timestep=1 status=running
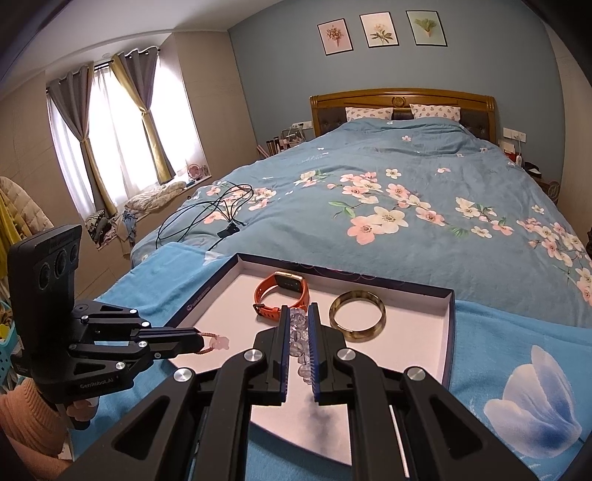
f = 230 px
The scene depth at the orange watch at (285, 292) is 29.2 cm.
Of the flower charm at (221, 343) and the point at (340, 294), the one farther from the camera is the point at (340, 294).
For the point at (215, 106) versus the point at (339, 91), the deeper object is the point at (215, 106).
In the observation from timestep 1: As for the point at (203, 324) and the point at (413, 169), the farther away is the point at (413, 169).
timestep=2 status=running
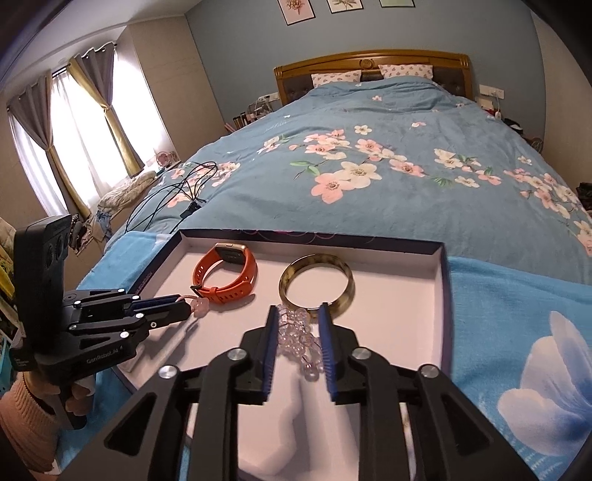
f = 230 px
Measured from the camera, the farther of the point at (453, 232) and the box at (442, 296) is the point at (453, 232).
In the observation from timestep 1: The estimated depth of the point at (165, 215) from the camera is 192.9 cm.
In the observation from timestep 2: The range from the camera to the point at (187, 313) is 18.3 cm.
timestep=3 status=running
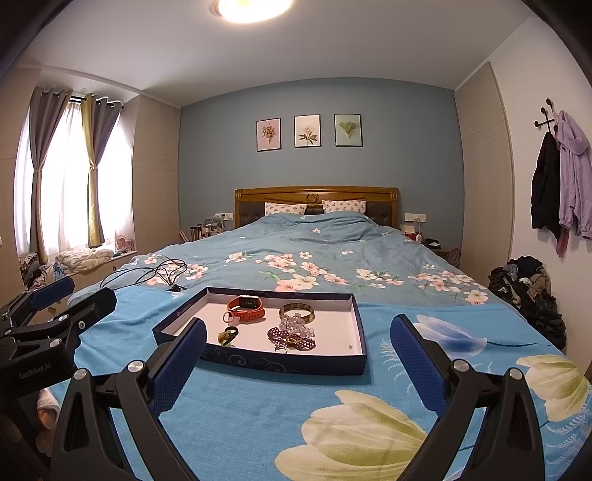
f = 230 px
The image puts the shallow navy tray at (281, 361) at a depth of 24.8 cm.
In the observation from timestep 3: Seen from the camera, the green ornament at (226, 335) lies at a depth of 31.6 cm.
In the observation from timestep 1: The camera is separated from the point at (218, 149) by 228.8 cm.
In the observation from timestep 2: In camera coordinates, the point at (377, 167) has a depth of 43.7 cm.
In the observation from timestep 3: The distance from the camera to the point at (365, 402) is 19.8 cm.
